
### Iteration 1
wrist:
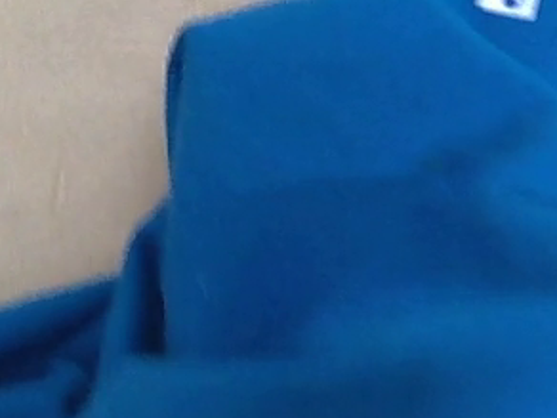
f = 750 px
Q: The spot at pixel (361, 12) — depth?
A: Seen from the camera, the spot at pixel (361, 12) lies at a depth of 147 mm.

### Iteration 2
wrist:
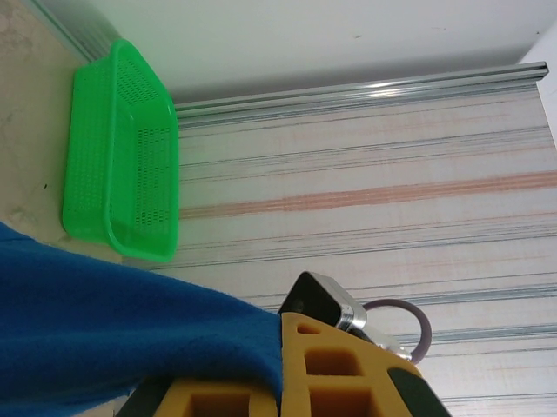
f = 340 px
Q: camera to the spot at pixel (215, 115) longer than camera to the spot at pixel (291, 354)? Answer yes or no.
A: Yes.
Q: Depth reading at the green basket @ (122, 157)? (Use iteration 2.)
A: Along the camera's viewing axis, the green basket @ (122, 157) is 713 mm out.
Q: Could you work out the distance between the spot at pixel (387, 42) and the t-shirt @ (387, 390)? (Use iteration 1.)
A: The distance separating the spot at pixel (387, 42) and the t-shirt @ (387, 390) is roughly 66 mm.
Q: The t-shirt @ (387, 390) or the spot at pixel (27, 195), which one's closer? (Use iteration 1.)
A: Of the spot at pixel (27, 195) and the t-shirt @ (387, 390), nearest the camera position is the t-shirt @ (387, 390).
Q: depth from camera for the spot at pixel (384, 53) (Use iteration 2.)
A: The spot at pixel (384, 53) lies at roughly 777 mm from the camera.
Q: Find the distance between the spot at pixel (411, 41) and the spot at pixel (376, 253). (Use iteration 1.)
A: The vector from the spot at pixel (411, 41) to the spot at pixel (376, 253) has a length of 42 mm.
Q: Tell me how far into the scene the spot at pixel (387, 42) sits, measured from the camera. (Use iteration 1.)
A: The scene depth at the spot at pixel (387, 42) is 145 mm.
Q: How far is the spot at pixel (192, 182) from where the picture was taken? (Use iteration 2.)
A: The scene depth at the spot at pixel (192, 182) is 792 mm.
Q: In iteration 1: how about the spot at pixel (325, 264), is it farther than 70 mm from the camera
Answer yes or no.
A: Yes.
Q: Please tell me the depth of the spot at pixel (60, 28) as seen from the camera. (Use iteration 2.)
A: The spot at pixel (60, 28) sits 582 mm from the camera.
